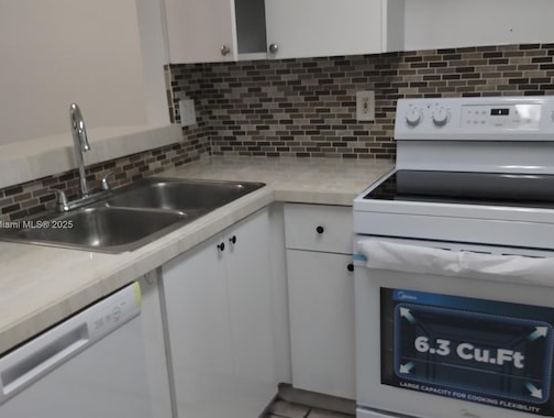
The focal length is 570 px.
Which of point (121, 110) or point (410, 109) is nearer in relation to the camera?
point (410, 109)

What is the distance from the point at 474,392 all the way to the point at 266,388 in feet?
2.43

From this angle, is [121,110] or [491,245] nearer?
[491,245]

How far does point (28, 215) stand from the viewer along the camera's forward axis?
5.73 ft

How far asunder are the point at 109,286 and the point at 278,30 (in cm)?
123

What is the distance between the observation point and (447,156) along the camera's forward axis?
2.06 m

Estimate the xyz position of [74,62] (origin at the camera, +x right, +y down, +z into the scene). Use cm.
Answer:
(-106, -77, 302)

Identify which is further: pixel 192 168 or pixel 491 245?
pixel 192 168

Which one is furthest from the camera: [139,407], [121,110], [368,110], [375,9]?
[121,110]

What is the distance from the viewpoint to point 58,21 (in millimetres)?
2988

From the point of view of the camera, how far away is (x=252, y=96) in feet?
8.22

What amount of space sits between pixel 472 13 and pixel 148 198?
137 cm

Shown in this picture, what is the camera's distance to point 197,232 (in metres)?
1.55

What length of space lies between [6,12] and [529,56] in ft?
8.64

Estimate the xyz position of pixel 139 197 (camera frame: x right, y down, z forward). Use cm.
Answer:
(-50, -4, 206)

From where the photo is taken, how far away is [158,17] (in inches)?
88.0

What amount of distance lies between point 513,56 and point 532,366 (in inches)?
42.8

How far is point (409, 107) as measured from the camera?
6.83ft

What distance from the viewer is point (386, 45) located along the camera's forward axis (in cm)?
197

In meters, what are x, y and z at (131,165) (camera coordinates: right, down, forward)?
(-0.55, -0.16, 2.16)

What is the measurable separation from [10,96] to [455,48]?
2450mm

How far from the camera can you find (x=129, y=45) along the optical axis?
284 cm

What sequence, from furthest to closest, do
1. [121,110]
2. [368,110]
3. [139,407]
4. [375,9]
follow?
1. [121,110]
2. [368,110]
3. [375,9]
4. [139,407]
